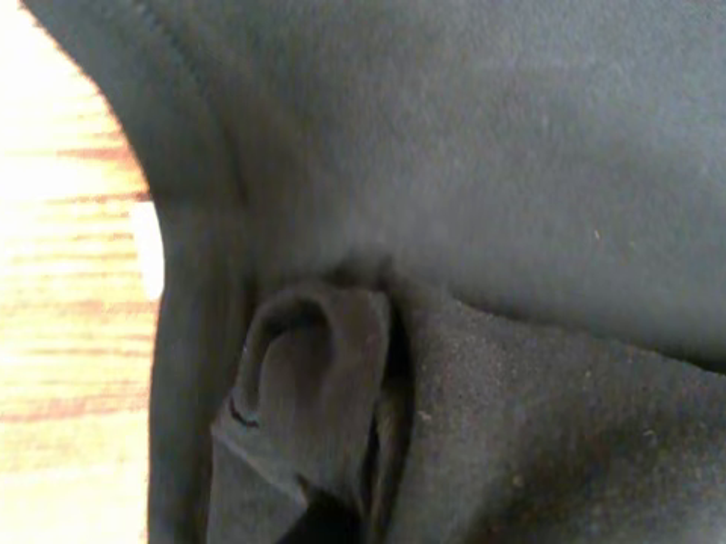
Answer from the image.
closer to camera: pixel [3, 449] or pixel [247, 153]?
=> pixel [247, 153]
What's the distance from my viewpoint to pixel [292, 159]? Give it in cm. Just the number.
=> 13.5
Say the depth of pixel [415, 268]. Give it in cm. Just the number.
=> 14.6
